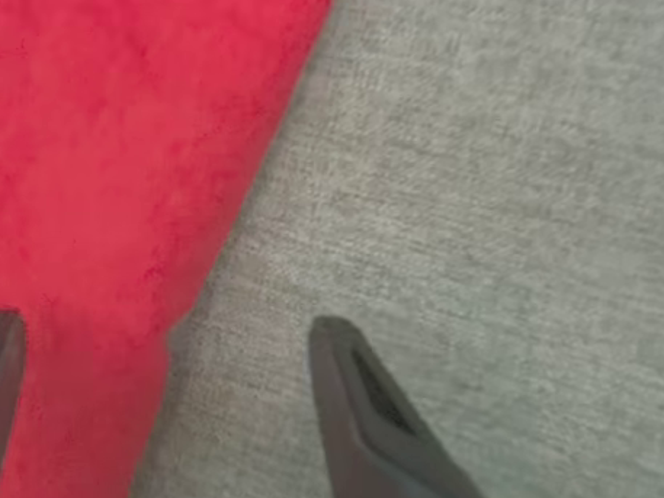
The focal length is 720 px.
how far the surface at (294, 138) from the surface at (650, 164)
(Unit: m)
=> Estimated: 0.05 m.
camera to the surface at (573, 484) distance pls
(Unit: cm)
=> That's 13 cm.
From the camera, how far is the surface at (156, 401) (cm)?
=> Around 13 cm.
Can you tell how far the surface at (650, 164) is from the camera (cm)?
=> Estimated at 13 cm.
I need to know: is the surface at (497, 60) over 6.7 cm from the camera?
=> yes
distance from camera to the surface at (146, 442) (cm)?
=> Somewhere near 14 cm.
